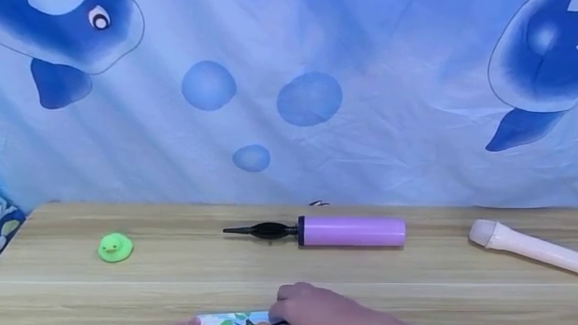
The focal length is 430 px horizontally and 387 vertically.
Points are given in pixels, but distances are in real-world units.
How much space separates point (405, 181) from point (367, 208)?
0.305 ft

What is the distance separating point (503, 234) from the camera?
2.072 ft

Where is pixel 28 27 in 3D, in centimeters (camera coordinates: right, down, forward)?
(-29.8, -17.0, 54.9)

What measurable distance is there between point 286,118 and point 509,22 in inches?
11.83

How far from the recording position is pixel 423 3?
1.534 feet

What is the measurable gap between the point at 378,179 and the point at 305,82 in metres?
0.225

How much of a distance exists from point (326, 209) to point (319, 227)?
11.1 centimetres

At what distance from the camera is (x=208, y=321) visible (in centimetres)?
55.2

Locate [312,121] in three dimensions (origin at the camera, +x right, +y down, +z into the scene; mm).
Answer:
(34, -63, 632)

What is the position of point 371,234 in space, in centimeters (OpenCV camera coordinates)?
(12.6, 12.1, 64.5)

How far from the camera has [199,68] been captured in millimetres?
574

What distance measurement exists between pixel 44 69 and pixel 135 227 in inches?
11.20

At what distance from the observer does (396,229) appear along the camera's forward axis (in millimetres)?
643

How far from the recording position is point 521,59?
51.4 cm

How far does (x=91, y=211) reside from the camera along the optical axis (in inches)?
30.45

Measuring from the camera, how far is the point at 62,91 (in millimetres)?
610

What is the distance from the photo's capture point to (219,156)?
0.674m
